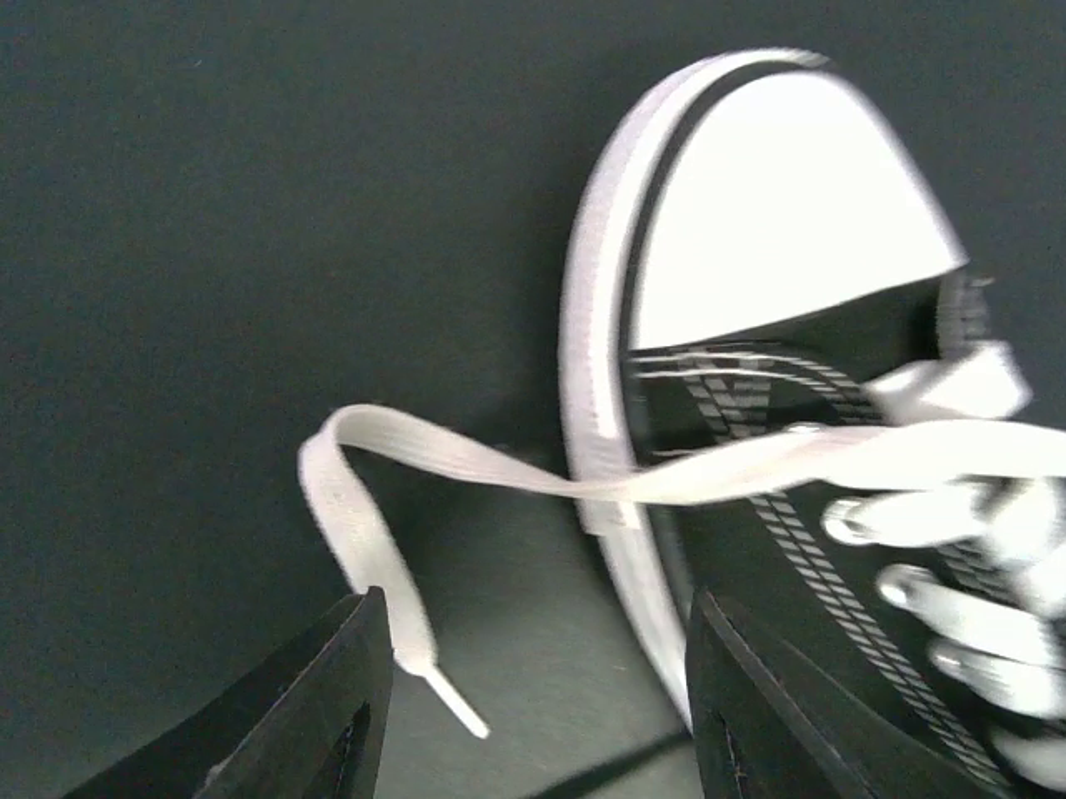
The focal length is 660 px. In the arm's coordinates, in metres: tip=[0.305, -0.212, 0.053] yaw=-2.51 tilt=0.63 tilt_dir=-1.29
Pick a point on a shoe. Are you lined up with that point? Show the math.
Shoe: pixel (775, 315)
Where the gripper would land if it went straight down: (489, 589)
Error right in the image ≈ 0.043 m
Error up in the image ≈ 0.052 m
Image right, in the arm's axes = (cos(yaw), sin(yaw)) = (cos(-2.51), sin(-2.51)) = (-0.807, -0.590)
Image up, in the arm's axes = (-sin(yaw), cos(yaw)) = (0.590, -0.807)
Move = error right * image right + error up * image up = 0.043 * (-0.807, -0.590) + 0.052 * (0.590, -0.807) = (-0.004, -0.067) m
Goal = tip + move = (0.305, -0.212) + (-0.004, -0.067) = (0.301, -0.279) m
Distance to move = sqrt((-0.004)^2 + (-0.067)^2) = 0.067 m
Lined up (within 0.02 m)? 0.067 >= 0.02, so no
